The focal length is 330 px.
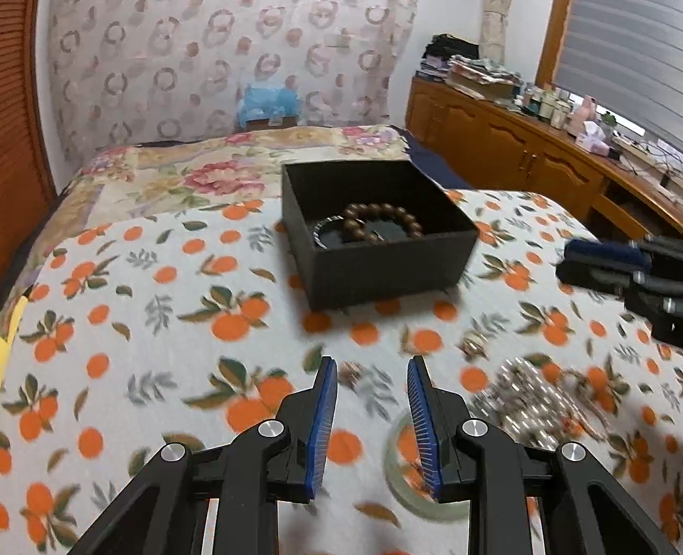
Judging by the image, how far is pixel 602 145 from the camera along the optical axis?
1016 mm

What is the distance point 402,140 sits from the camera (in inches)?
53.84

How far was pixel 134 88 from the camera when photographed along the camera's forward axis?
1.408 meters

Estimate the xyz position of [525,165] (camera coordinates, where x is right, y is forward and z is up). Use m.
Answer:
(0.862, 1.320, 0.540)

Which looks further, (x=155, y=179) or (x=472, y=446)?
(x=155, y=179)

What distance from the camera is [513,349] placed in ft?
0.717

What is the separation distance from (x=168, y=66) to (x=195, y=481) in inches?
82.66

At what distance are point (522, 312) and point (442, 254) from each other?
0.312ft

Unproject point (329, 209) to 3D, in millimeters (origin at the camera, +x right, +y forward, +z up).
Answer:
(-12, 312, 65)

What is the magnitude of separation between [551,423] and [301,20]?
216.3 centimetres

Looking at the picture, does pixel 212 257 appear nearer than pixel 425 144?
Yes

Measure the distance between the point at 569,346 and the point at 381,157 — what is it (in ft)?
3.748

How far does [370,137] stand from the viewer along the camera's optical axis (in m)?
1.366

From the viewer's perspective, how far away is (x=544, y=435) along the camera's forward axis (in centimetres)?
16.0

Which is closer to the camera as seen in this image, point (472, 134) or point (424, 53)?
point (472, 134)

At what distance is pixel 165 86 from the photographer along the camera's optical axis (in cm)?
148.8

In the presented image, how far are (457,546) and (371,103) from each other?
2282 millimetres

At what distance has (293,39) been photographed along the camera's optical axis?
1.600m

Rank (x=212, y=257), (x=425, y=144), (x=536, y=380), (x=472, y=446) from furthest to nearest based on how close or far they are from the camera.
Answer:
1. (x=425, y=144)
2. (x=212, y=257)
3. (x=536, y=380)
4. (x=472, y=446)

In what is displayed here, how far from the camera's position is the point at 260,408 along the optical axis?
0.574 ft

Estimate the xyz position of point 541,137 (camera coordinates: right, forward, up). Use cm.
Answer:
(89.3, 119.8, 65.1)

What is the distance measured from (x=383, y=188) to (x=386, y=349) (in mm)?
171

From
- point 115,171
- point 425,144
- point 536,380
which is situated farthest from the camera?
point 425,144
